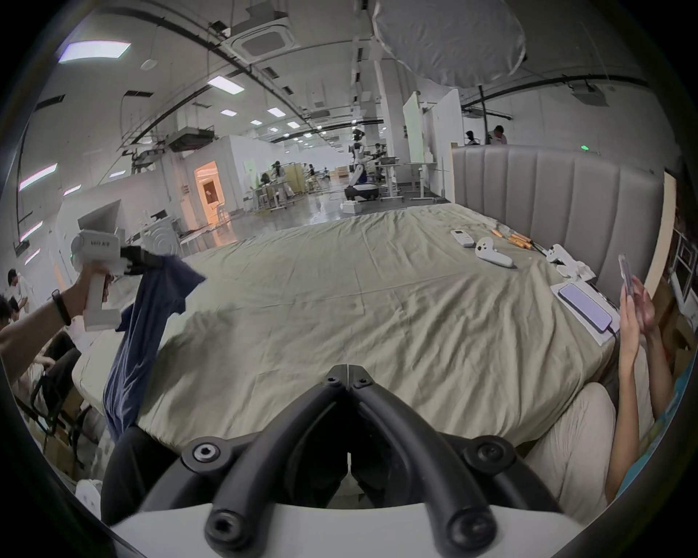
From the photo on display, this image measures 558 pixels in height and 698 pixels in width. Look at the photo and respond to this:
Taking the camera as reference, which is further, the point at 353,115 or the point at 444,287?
the point at 353,115

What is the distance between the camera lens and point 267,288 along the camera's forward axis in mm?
574

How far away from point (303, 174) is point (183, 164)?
487.8cm

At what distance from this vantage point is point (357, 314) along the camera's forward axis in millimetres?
422

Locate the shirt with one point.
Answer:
(147, 313)

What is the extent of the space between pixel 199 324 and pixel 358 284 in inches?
17.74

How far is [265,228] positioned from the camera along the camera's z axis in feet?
12.279

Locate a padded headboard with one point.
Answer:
(548, 189)

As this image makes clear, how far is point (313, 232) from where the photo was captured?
0.995m

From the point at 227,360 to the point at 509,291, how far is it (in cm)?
62.9

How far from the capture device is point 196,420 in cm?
22.6

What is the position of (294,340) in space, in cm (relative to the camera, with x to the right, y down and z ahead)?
(-10.6, 11.9, 38.1)

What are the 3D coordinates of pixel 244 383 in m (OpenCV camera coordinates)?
(-0.181, 0.181, 0.299)

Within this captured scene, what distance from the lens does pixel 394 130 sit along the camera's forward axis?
4.627 m

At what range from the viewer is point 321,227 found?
1053 mm

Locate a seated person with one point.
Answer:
(634, 339)

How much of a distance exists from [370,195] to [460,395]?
13.765 feet

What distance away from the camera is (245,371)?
322 mm

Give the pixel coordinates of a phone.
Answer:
[584,305]

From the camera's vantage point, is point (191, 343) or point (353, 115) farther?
point (353, 115)

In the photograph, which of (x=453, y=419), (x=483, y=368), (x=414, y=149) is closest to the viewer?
(x=453, y=419)
